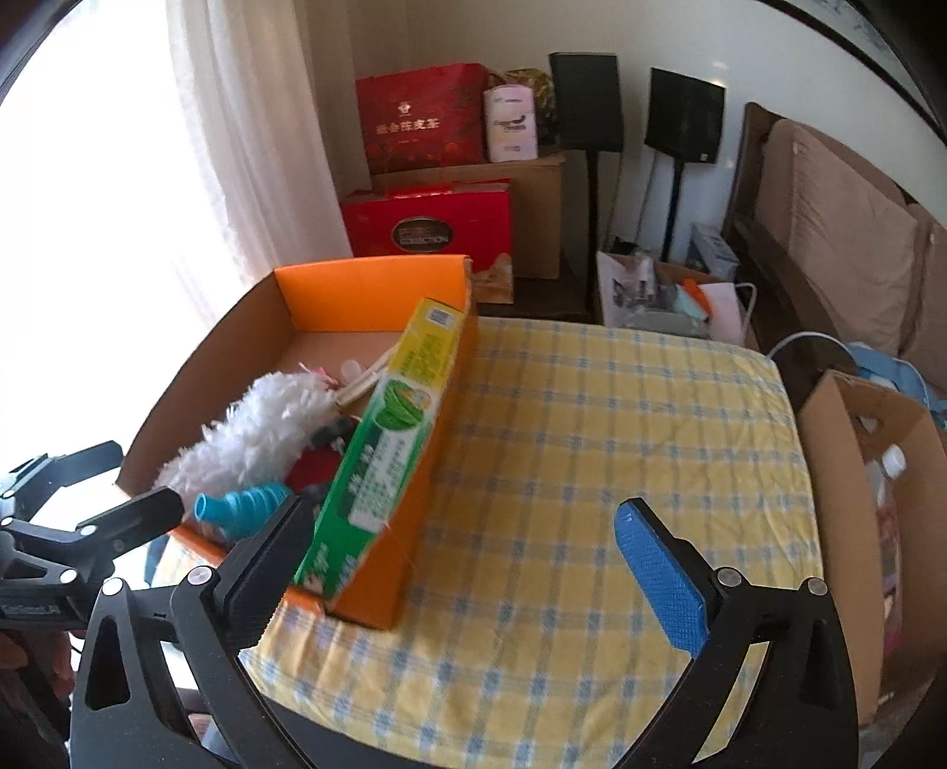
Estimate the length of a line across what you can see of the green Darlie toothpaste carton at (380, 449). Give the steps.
Real span ≈ 4.2 cm
Endpoints: (353, 437), (415, 465)
Apparent span = √((415 - 353)² + (465 - 437)²) = 68 px
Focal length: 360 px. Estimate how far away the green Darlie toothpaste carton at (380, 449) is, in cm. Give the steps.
Depth = focal length · real span / apparent span = 360 · 4.2 / 68 = 22.2 cm
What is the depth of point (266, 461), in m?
0.241
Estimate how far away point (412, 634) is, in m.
0.198
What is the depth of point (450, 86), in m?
0.474
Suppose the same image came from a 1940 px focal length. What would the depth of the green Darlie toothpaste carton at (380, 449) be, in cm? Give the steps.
Depth = focal length · real span / apparent span = 1940 · 4.2 / 68 = 119.8 cm
